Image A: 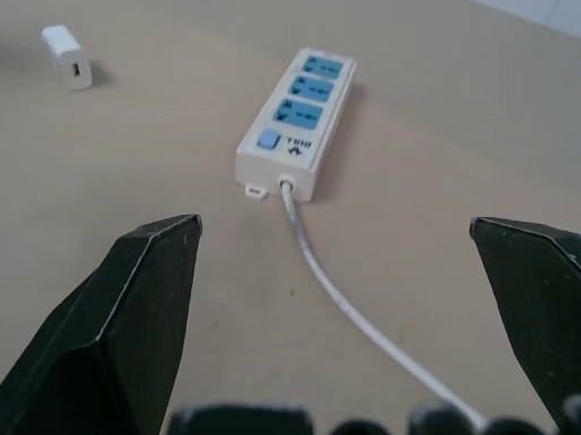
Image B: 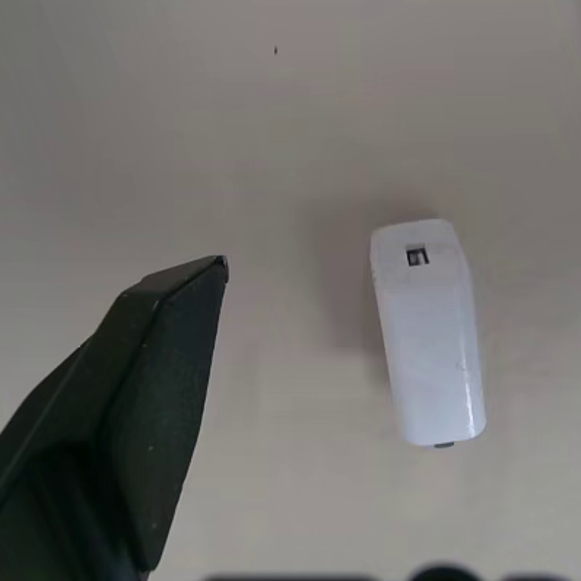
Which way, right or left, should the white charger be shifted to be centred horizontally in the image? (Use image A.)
right
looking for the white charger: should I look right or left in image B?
right
